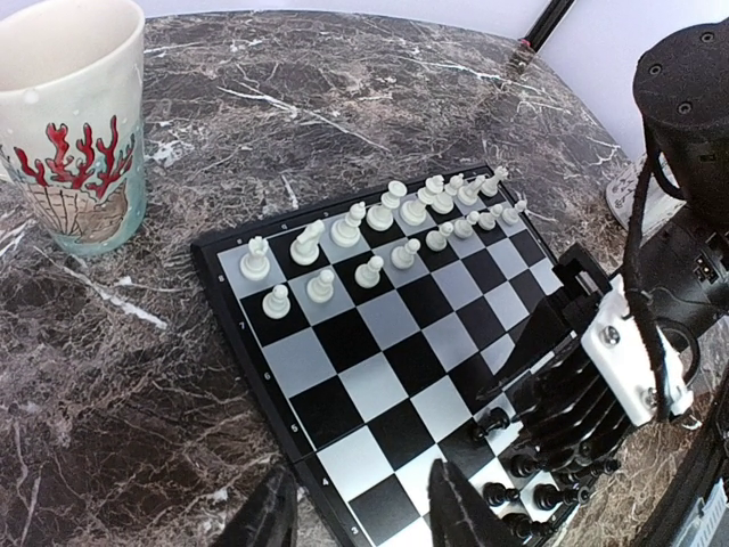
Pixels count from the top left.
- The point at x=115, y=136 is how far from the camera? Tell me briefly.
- Depth: 15.4 centimeters.
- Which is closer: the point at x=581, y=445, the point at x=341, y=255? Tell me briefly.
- The point at x=581, y=445 is closer.
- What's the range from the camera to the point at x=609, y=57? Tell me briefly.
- Around 57.2 centimeters.
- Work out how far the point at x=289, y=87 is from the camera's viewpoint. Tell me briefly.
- Estimated at 34.8 centimeters.
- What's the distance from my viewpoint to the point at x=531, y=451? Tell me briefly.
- I'd estimate 22.5 centimeters.
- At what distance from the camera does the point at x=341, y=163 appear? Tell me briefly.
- I'd estimate 31.7 centimeters.
